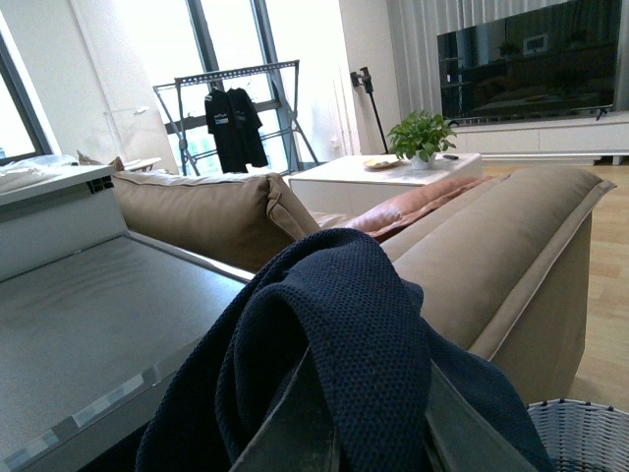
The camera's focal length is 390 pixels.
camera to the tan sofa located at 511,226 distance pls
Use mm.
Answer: 746
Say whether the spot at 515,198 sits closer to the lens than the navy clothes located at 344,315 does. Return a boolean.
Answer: False
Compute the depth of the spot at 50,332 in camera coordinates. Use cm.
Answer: 38.1
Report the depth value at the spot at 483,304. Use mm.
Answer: 596
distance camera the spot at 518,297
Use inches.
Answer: 25.8
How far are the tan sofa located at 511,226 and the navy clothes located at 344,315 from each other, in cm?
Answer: 77.5
